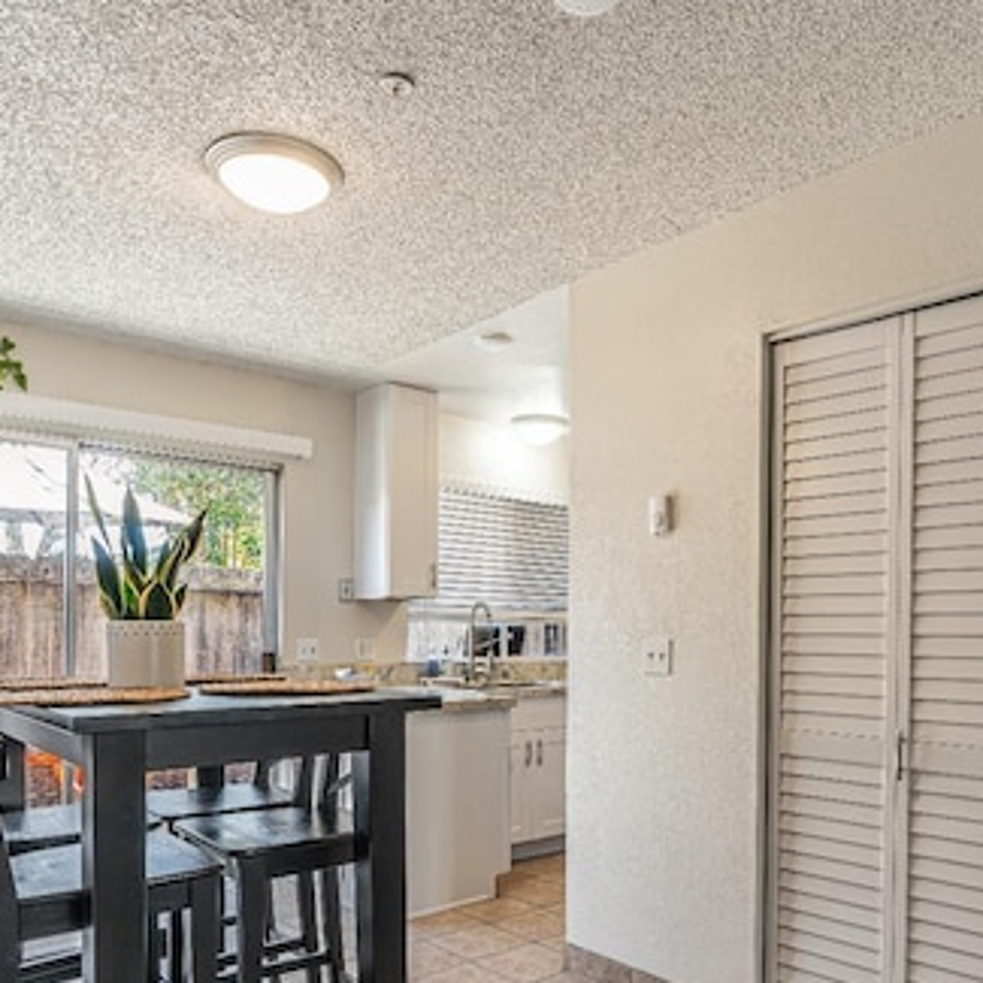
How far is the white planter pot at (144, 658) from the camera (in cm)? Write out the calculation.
Endpoints: (105, 654), (184, 654)
Real size ≈ 17.0 cm
Apparent size = 184 − 105 = 79 px
Focal length ≈ 910 px
Depth = focal length × real size ÷ apparent size = 910 × 17.0 ÷ 79 = 195.8 cm
